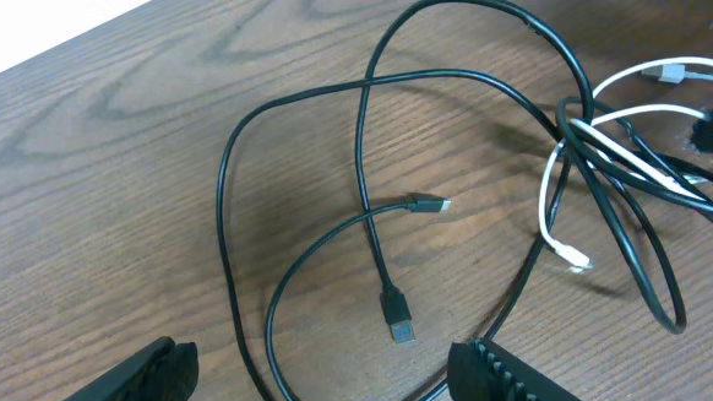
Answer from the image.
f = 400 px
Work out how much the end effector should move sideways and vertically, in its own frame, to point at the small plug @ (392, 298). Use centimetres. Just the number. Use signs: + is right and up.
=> (4.5, -8.6)
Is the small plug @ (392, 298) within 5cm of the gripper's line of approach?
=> No
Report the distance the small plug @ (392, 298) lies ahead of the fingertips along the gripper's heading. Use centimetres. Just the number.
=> 13.9
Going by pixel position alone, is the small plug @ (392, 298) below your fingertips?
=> No
